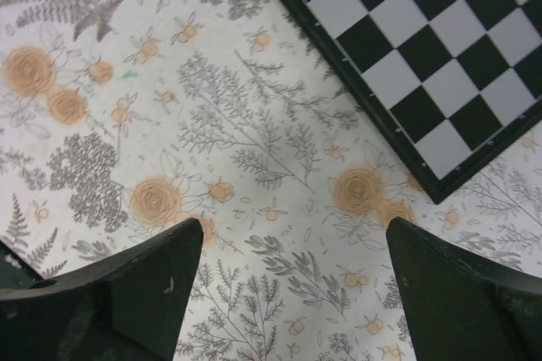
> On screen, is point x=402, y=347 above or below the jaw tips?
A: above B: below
B
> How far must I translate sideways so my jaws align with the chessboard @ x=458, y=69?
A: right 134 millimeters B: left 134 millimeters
A
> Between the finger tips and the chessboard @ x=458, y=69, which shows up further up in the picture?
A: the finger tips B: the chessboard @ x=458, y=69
B
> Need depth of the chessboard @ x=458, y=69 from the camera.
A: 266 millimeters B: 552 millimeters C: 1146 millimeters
A
